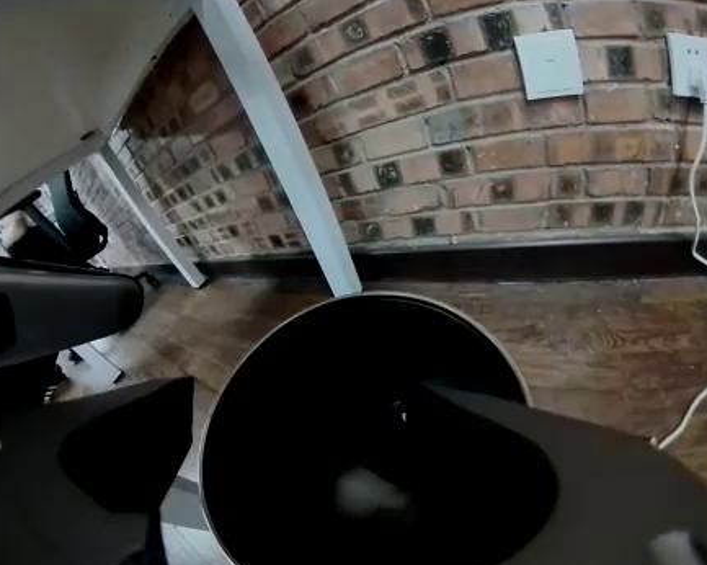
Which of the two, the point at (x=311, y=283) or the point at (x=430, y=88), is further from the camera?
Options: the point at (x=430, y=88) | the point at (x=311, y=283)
the point at (x=311, y=283)
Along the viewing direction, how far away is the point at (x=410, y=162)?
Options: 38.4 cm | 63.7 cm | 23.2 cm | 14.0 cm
38.4 cm
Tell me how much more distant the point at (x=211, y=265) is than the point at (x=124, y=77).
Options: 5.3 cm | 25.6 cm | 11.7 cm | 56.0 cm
56.0 cm
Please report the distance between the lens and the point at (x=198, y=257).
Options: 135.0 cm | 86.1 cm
86.1 cm
